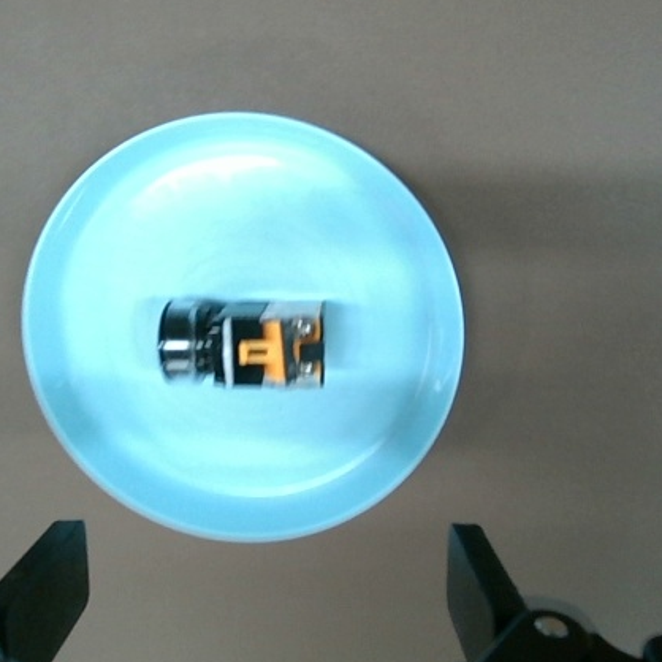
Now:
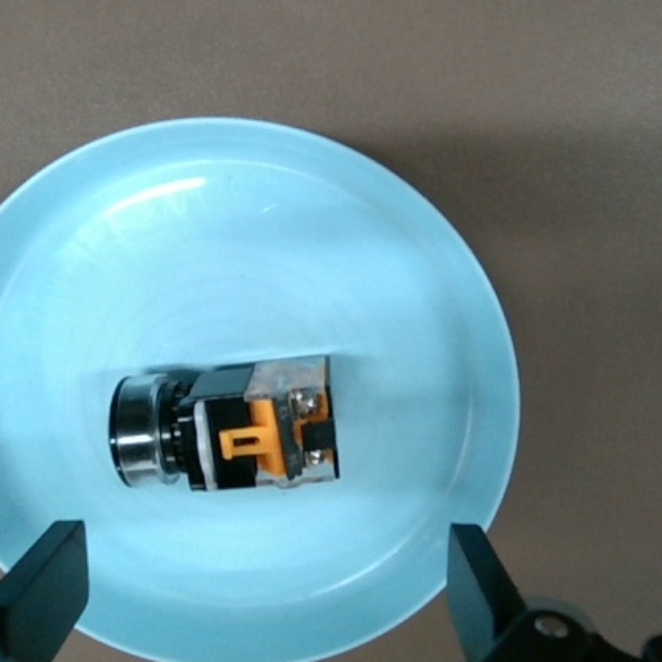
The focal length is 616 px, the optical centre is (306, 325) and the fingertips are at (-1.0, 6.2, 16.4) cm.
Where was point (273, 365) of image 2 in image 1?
[283, 303]
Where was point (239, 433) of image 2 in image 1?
[254, 345]
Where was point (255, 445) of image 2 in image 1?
[264, 356]
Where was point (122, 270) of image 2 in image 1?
[177, 219]
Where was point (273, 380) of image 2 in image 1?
[282, 311]
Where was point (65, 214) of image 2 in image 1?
[140, 174]
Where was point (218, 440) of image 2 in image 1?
[237, 350]
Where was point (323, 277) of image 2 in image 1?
[328, 242]
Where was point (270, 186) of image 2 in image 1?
[294, 168]
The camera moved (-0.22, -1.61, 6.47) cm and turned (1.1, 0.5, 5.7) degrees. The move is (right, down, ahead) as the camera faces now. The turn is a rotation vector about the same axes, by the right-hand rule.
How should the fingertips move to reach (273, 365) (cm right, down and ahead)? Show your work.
Same point in image 1: (283, 303)
Lens distortion: small
Corrected for the turn = (283, 303) rotated by (-1.1, -0.5, -5.7) degrees = (276, 317)
Parallax in y = 317 - 365 = -48 px
Pixels from centre = 317 - 325 = -8 px
Depth = (focal length * move down - pixels from centre * move ahead) / parallax = (616 * (-1.61) - (-8) * 6.47) / (-48) = (-991.76 - (-51.76)) / (-48) = -940 / (-48) = 19.6 cm
Right of the camera = (x - centre x) * depth / focal length = (273 - 306) * 19.6 / 616 = -1.1 cm
Down from the camera = (y - centre y) * depth / focal length = (365 - 325) * 19.6 / 616 = 1.3 cm
Offset = (right, down, depth) - fingertips = (-1.1, 1.3, 19.6) - (-1.0, 6.2, 16.4) = (-0.1, -4.9, 3.2) cm
Is that point where the fingertips would close? no
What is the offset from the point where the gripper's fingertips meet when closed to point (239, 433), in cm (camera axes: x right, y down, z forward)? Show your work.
Same point in image 1: (254, 345)
Lens distortion: small
Corrected for the turn = (254, 345) rotated by (-1.1, -0.5, -5.7) degrees = (251, 362)
Parallax in y = 362 - 433 = -71 px
Pixels from centre = 362 - 325 = 37 px
Depth = (focal length * move down - pixels from centre * move ahead) / parallax = (616 * (-1.61) - 37 * 6.47) / (-71) = (-991.76 - 239.39) / (-71) = -1231.15 / (-71) = 17.3 cm
Right of the camera = (x - centre x) * depth / focal length = (239 - 306) * 17.3 / 616 = -1.9 cm
Down from the camera = (y - centre y) * depth / focal length = (433 - 325) * 17.3 / 616 = 3.0 cm
Offset = (right, down, depth) - fingertips = (-1.9, 3.0, 17.3) - (-1.0, 6.2, 16.4) = (-0.9, -3.2, 0.9) cm
Is that point where the fingertips would close? no
